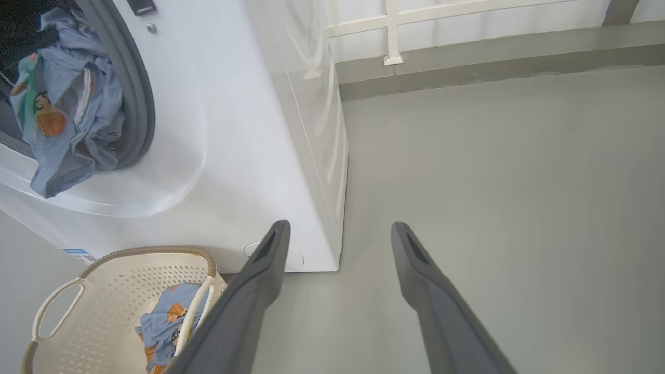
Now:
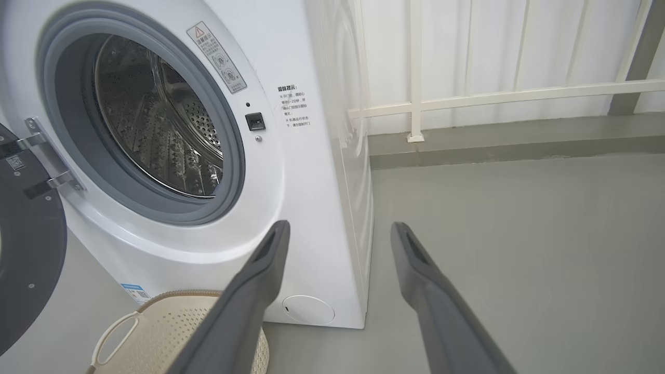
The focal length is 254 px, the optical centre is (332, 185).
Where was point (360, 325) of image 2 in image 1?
[334, 268]
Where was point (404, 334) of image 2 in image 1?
[382, 272]
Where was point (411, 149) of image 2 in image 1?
[388, 73]
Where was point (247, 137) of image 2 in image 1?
[135, 29]
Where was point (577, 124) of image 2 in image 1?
[571, 37]
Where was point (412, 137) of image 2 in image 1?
[389, 59]
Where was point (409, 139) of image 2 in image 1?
[386, 62]
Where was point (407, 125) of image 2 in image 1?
[383, 47]
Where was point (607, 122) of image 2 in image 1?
[602, 33]
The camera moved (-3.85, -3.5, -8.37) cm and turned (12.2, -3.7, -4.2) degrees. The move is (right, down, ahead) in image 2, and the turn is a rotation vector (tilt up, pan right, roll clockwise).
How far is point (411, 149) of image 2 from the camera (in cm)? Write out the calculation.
Match in image 1: (388, 73)
Lens distortion: small
Without the rotation = (388, 73) rotated by (-12.2, 3.7, 4.2) degrees = (407, 136)
Disparity in y = 136 - 149 = -13 px
Pixels from centre = 136 - 185 = -49 px
Depth = (focal length * move down - pixels from centre * move ahead) / disparity = (254 * (-3.5) - (-49) * (-8.37)) / (-13) = (-889 - 410.13) / (-13) = -1299.13 / (-13) = 99.9 cm
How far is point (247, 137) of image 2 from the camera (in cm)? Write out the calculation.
Match in image 1: (135, 29)
Lens distortion: too large to triangulate
Depth by eye ~ 33.5 cm
